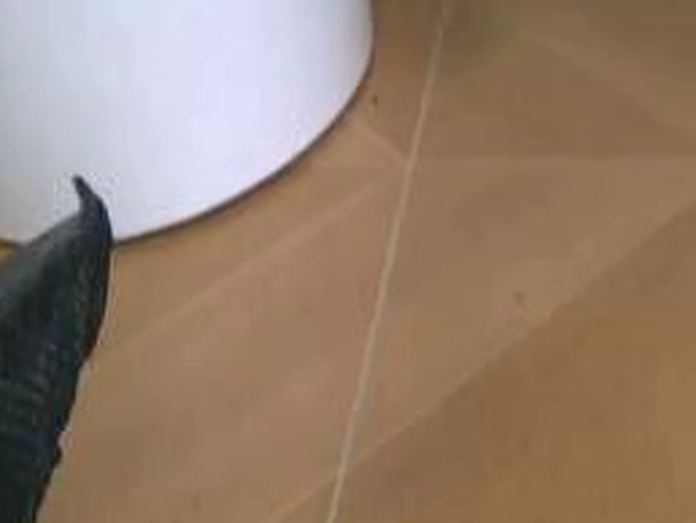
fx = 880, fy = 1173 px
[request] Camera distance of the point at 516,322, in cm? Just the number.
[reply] 48.4
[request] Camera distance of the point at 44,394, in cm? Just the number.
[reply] 10.5
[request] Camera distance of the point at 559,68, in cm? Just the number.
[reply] 62.7
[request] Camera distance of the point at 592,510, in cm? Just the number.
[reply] 40.3
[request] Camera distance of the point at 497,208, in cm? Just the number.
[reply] 54.1
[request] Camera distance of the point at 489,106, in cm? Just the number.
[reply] 61.1
